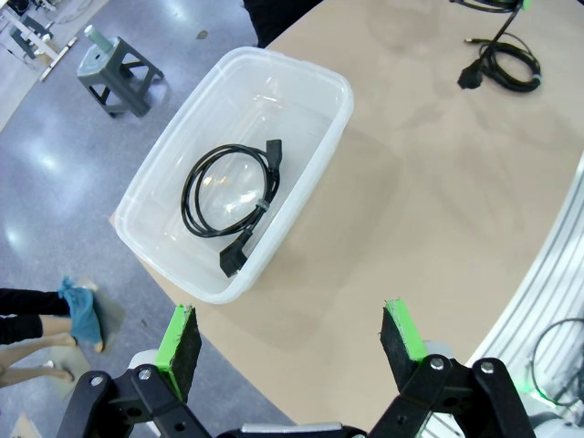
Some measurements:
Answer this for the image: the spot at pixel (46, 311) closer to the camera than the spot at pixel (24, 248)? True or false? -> True
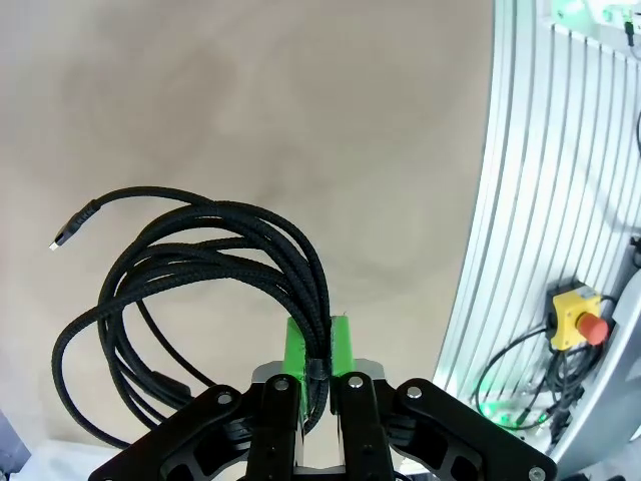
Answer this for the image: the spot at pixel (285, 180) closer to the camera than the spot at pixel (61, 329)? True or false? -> True
